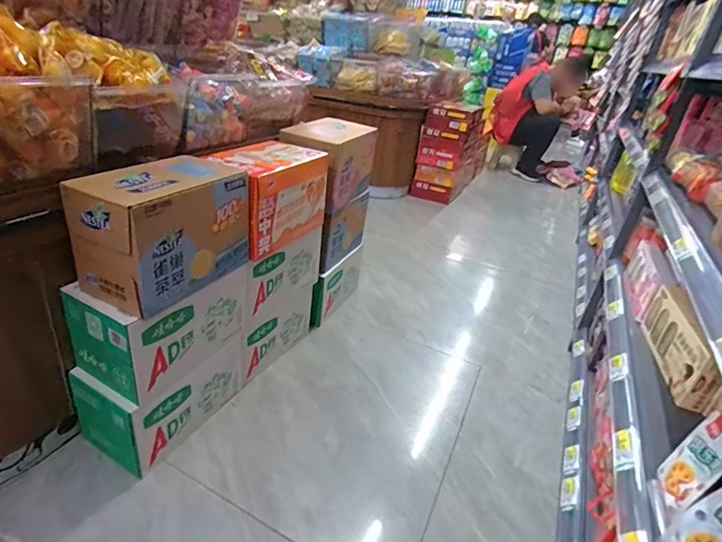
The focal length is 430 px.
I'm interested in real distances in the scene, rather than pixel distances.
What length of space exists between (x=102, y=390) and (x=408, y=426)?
734 mm

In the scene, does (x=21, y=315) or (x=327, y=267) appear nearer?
(x=21, y=315)

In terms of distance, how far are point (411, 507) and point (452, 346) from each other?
25.13 inches

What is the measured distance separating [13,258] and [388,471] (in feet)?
2.910

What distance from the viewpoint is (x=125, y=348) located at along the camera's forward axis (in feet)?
2.568

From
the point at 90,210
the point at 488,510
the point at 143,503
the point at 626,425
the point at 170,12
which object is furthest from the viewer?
the point at 170,12

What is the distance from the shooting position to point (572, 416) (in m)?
1.137

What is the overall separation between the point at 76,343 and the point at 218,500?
0.436 meters

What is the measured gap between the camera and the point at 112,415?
86.9cm

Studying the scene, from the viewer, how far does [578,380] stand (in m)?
1.256

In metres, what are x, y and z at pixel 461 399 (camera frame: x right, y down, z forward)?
(0.275, 0.361, 1.244)

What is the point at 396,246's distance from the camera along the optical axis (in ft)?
6.657

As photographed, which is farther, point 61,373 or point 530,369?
point 530,369

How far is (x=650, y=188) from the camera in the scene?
1.228 meters

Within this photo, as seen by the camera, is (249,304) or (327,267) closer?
(249,304)

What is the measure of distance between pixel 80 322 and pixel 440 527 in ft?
2.776

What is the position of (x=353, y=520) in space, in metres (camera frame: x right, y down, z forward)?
(-0.019, 0.508, 0.887)

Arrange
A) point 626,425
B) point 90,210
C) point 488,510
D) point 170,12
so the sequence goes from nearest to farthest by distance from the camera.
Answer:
point 90,210
point 626,425
point 488,510
point 170,12

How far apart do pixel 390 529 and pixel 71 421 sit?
2.467ft

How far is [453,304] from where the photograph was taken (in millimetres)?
1717

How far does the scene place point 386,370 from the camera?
4.348 ft

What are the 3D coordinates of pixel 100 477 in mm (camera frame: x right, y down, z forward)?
(-559, 443, 887)

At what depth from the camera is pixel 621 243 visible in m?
1.398
